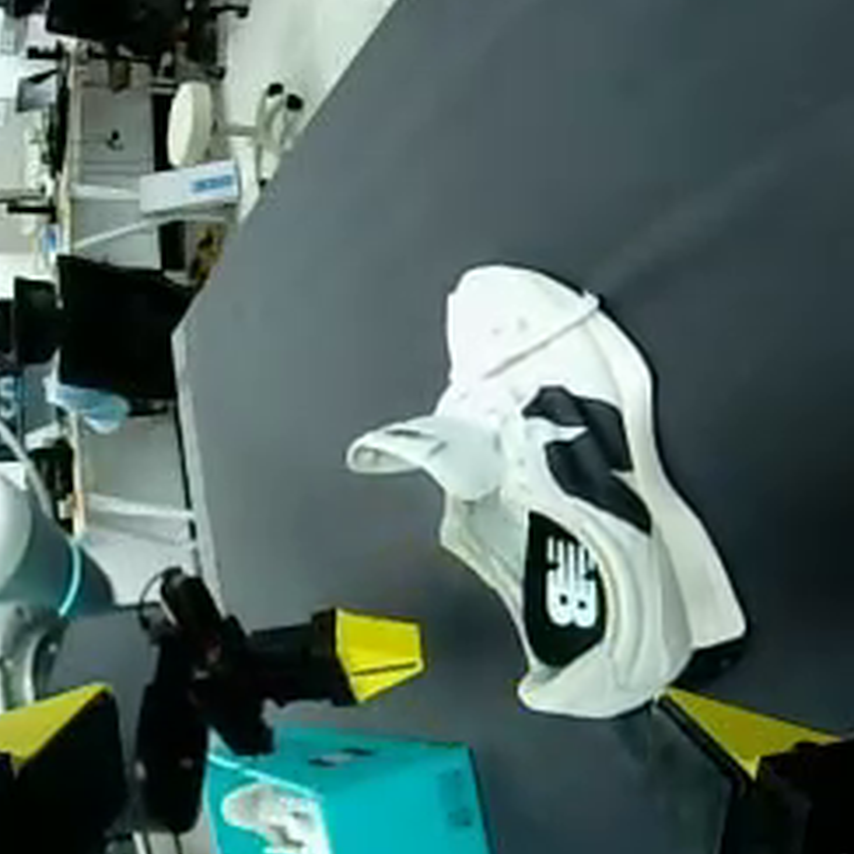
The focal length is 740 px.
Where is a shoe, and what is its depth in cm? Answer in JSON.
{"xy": [568, 512], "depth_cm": 35.4}
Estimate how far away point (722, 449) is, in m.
0.368
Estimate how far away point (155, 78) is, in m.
3.577
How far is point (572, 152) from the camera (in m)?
0.451
